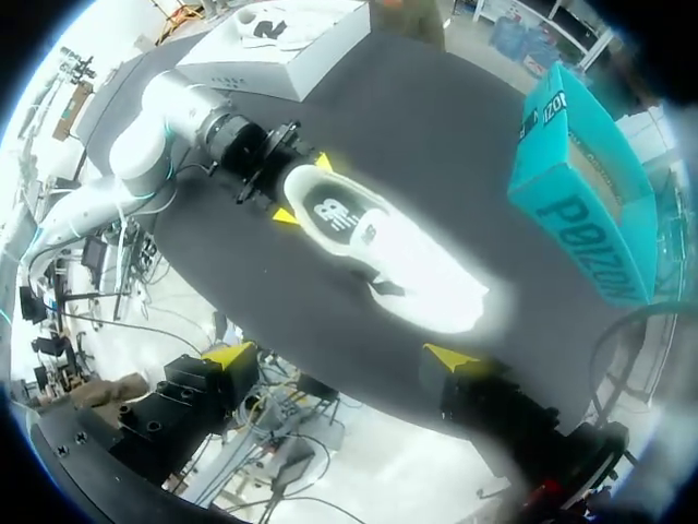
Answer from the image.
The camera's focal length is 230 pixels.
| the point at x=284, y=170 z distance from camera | 13.3 inches. |
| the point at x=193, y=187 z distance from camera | 14.4 inches. |
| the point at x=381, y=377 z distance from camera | 12.6 inches. |
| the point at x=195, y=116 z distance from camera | 8.8 inches. |
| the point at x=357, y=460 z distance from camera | 42.3 inches. |
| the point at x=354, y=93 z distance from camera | 12.9 inches. |
